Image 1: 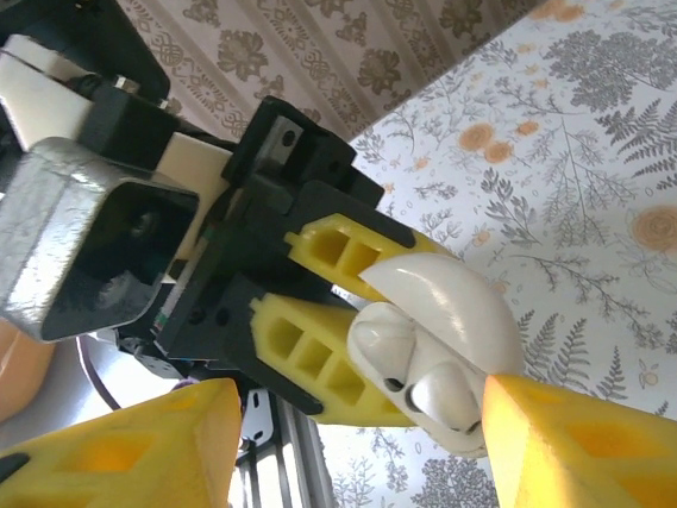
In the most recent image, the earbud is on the right.
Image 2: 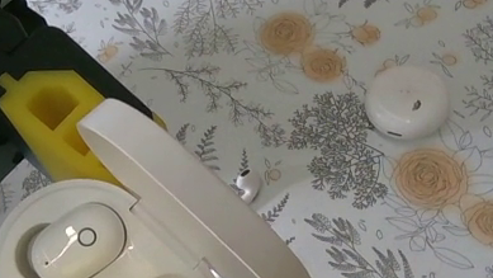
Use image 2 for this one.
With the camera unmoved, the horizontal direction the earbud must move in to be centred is right.
